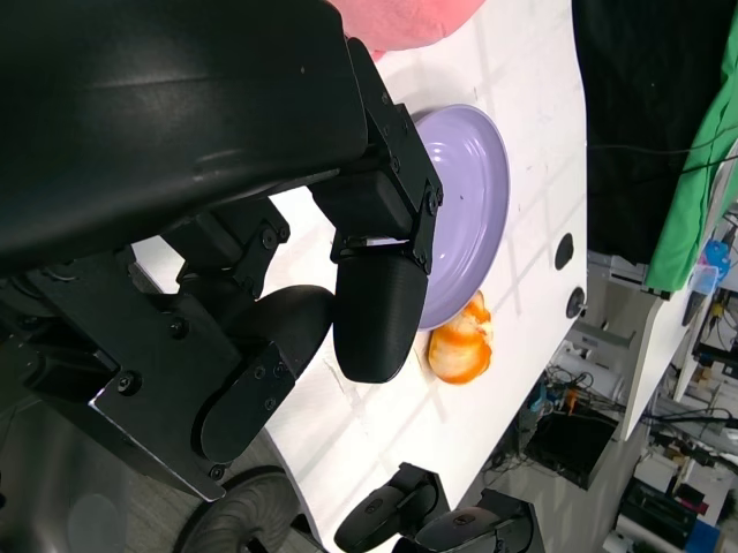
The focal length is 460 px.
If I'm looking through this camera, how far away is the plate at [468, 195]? 17.7 in.
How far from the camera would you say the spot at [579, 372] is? 91.1 in.
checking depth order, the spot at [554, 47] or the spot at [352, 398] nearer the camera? The spot at [352, 398].
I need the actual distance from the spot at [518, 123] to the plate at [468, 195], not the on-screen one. 4.4 in.
